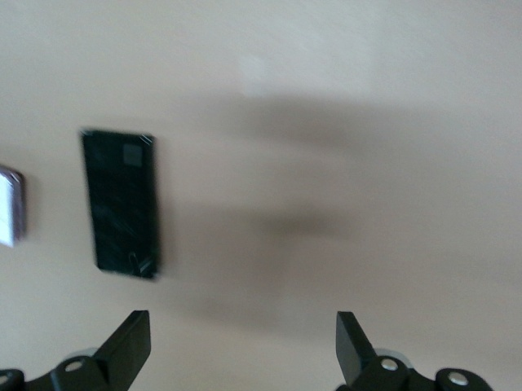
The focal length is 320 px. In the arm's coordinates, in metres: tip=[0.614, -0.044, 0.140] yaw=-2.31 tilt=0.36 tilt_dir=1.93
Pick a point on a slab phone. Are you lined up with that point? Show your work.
Slab phone: at (121, 204)
Spot straight below the gripper: (278, 202)
Offset right in the picture ~ -0.162 m
Offset up in the picture ~ -0.007 m
Picture right, in the arm's axes = (cos(yaw), sin(yaw)) = (cos(-2.31), sin(-2.31)) = (-0.674, -0.739)
Picture up, in the arm's axes = (-sin(yaw), cos(yaw)) = (0.739, -0.674)
Move = offset right * picture right + offset up * picture up = -0.162 * (-0.674, -0.739) + (-0.007) * (0.739, -0.674) = (0.104, 0.124) m
New position = tip + move = (0.614, -0.044) + (0.104, 0.124) = (0.718, 0.080) m
Distance to move = sqrt(0.104**2 + 0.124**2) = 0.162 m
Lined up (within 0.02 m)? 0.162 >= 0.02, so no
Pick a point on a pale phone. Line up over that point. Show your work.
Pale phone: at (11, 206)
Spot straight below the gripper: (278, 202)
Offset right in the picture ~ -0.288 m
Offset up in the picture ~ -0.012 m
Picture right, in the arm's axes = (cos(yaw), sin(yaw)) = (cos(-2.31), sin(-2.31)) = (-0.674, -0.739)
Picture up, in the arm's axes = (-sin(yaw), cos(yaw)) = (0.739, -0.674)
Move = offset right * picture right + offset up * picture up = -0.288 * (-0.674, -0.739) + (-0.012) * (0.739, -0.674) = (0.185, 0.221) m
New position = tip + move = (0.614, -0.044) + (0.185, 0.221) = (0.799, 0.177) m
Distance to move = sqrt(0.185**2 + 0.221**2) = 0.288 m
Lined up to begin with (within 0.02 m)? 0.288 >= 0.02, so no
